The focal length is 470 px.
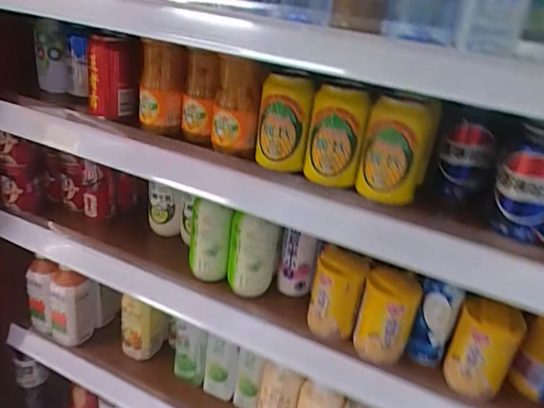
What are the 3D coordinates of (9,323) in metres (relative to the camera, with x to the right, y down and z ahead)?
(-0.501, 0.227, 0.902)

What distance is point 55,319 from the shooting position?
862 millimetres

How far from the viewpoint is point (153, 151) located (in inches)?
23.71

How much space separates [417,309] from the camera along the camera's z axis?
554mm

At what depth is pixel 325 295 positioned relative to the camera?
58.1cm

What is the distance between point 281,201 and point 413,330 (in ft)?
0.761

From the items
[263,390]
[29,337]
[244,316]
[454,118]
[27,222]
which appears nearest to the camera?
[454,118]

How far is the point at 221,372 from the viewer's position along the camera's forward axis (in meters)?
0.776

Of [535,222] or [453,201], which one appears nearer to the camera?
[535,222]

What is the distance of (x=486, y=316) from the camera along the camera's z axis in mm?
520

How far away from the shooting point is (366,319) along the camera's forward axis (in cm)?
57.1

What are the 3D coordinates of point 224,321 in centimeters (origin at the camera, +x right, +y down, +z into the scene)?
(-6.4, 16.0, 64.3)

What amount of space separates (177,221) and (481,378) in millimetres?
481

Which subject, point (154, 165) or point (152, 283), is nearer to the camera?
point (154, 165)

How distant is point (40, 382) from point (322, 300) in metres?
0.742

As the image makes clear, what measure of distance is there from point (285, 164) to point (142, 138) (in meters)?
0.206

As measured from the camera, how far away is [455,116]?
19.52 inches

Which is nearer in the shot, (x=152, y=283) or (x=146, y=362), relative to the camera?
(x=152, y=283)

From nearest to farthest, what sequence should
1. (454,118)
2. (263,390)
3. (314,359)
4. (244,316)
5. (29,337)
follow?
(454,118) < (314,359) < (244,316) < (263,390) < (29,337)

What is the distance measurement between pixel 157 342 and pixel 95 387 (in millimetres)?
127

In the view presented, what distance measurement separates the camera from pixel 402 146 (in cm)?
47.3

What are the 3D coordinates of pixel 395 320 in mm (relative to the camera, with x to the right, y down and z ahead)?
(143, 135, 548)

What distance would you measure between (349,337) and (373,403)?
0.268ft
